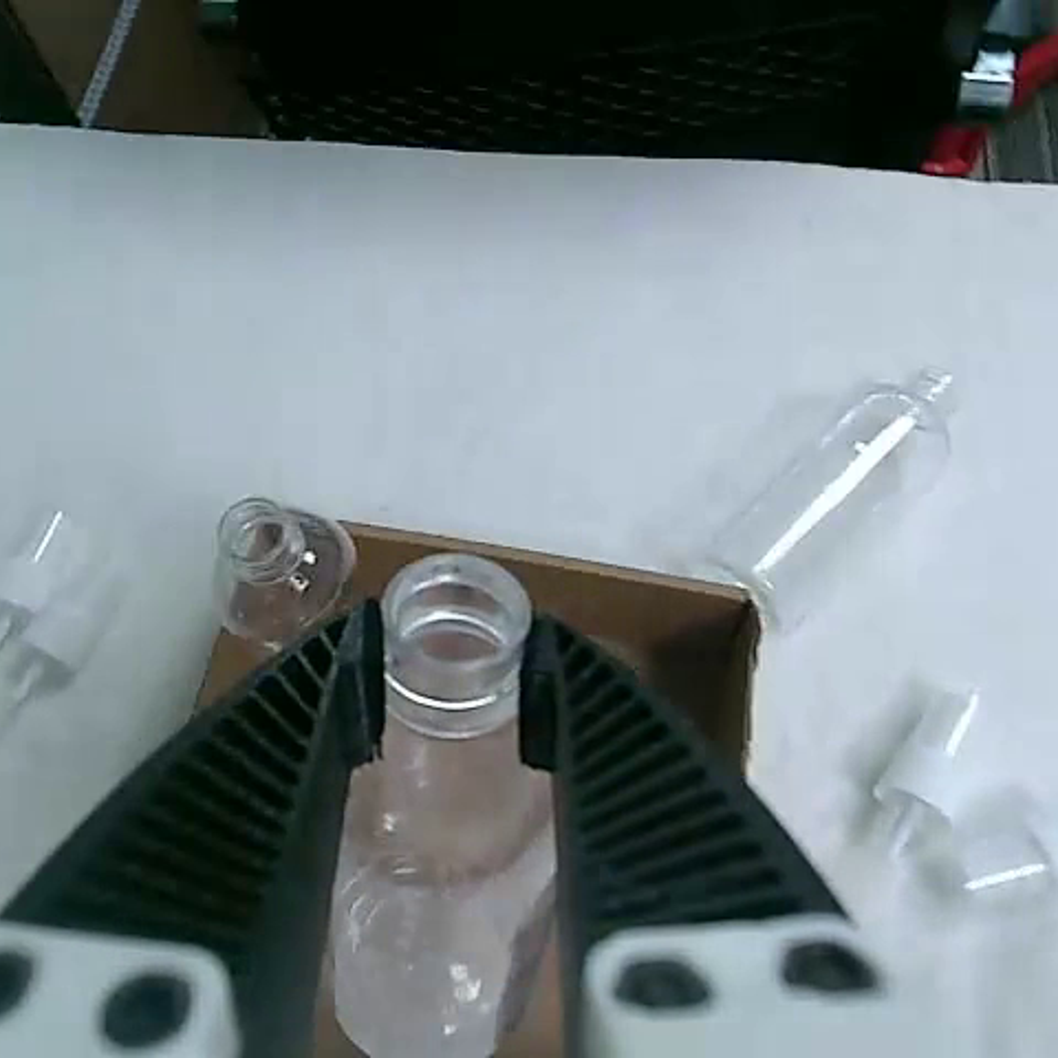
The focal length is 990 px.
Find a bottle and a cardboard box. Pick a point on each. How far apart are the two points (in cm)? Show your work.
Bottle: pixel (882, 452), depth ≈ 37.7 cm
Cardboard box: pixel (686, 633), depth ≈ 31.1 cm
Gap in the image plane ≈ 10.7 cm
Depth gap = 37.7 - 31.1 = 6.6 cm
Distance = √(gap in the image plane² + depth gap²) = √(10.7² + 6.6²) = 12.6 cm
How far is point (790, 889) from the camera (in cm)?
8.6
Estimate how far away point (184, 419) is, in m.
0.412
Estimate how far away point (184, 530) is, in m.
0.386
